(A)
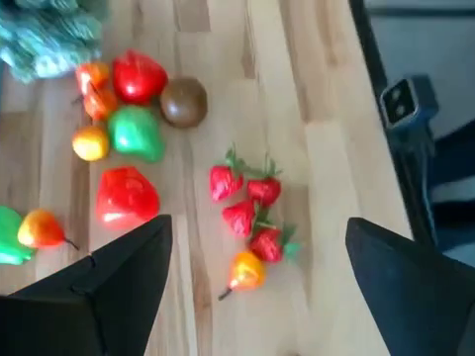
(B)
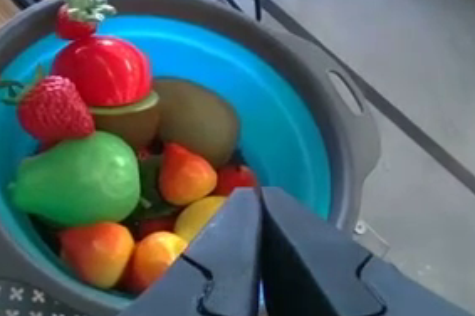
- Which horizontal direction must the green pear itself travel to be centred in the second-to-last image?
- right
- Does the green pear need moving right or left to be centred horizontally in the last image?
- right
